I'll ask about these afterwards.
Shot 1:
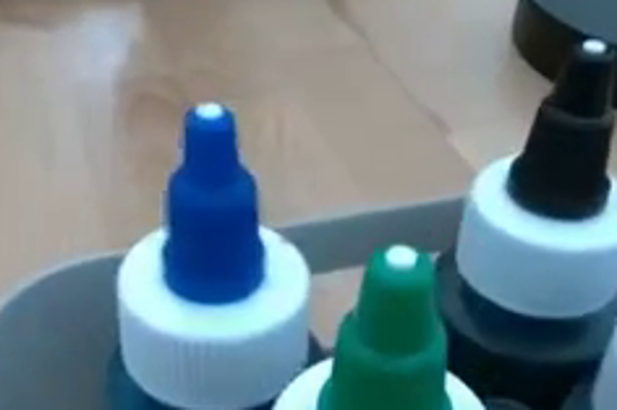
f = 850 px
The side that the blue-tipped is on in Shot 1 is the left.
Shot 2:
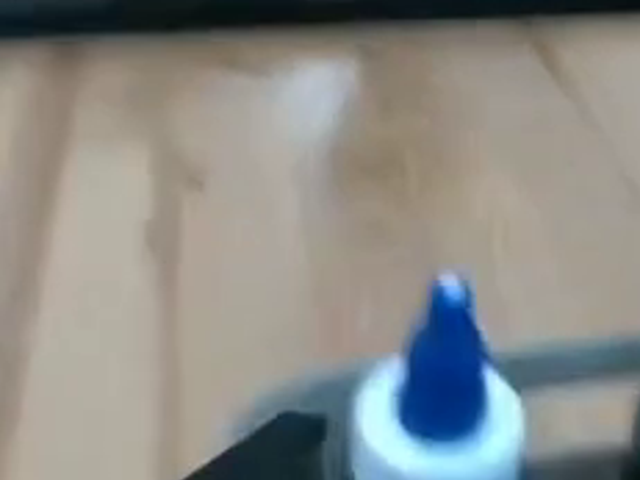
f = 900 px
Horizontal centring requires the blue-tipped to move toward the left.
